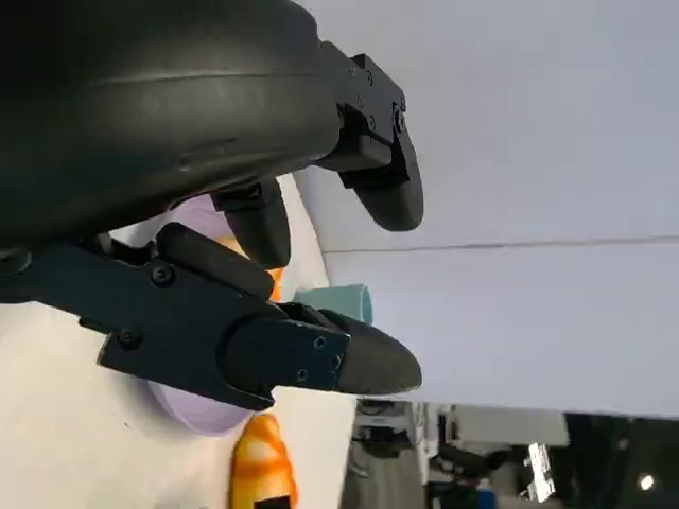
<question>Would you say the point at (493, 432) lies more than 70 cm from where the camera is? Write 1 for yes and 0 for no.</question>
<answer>1</answer>
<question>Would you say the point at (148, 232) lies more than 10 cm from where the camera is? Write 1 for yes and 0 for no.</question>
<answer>1</answer>
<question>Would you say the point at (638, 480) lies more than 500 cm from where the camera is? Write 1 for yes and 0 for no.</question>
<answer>0</answer>
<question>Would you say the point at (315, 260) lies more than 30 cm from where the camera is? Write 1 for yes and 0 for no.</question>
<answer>1</answer>
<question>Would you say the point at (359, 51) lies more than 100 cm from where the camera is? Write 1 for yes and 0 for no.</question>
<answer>0</answer>
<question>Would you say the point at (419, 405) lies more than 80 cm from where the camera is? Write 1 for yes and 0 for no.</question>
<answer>1</answer>
